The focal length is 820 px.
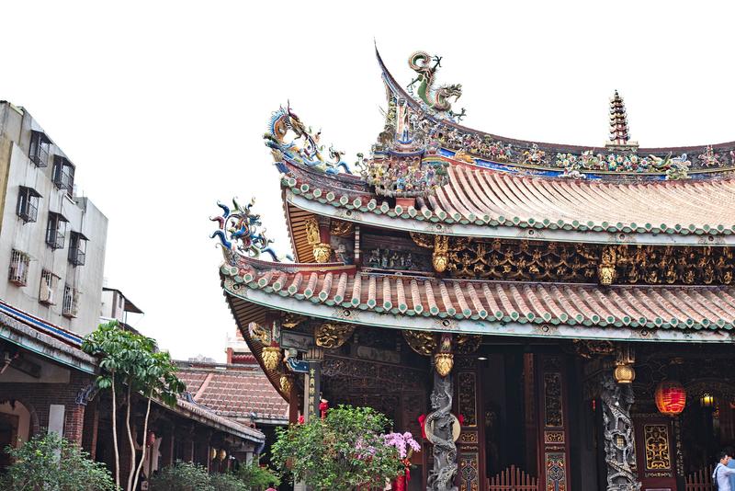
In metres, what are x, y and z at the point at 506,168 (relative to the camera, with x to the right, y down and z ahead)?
(2.95, -1.62, 17.38)

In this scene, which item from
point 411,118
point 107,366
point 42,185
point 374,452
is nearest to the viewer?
point 374,452

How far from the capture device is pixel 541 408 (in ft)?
43.6

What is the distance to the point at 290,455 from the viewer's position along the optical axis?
10617 millimetres

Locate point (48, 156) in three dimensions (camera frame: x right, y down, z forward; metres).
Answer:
(-12.26, -3.40, 31.50)

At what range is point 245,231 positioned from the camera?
12195 millimetres

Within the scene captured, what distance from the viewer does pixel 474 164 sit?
1728 centimetres

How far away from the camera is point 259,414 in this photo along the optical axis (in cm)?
2842

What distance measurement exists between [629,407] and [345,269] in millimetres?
4837

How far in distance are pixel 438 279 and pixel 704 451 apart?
6.79 m

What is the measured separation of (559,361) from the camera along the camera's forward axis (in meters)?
13.5

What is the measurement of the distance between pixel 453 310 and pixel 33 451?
6.11m

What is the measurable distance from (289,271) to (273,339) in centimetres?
119

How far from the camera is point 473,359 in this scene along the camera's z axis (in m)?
13.3

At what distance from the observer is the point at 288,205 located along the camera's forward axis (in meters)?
12.9

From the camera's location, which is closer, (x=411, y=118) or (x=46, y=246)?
(x=411, y=118)

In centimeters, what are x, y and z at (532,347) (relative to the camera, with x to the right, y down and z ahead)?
(271, 167, 1348)

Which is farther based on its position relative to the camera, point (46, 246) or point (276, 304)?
point (46, 246)

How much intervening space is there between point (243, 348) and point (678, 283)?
143ft

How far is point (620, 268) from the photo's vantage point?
13594 mm

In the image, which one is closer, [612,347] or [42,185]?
[612,347]

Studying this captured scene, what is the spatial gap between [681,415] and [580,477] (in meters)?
2.55

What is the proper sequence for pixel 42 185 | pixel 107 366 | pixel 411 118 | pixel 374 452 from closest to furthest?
pixel 374 452, pixel 107 366, pixel 411 118, pixel 42 185
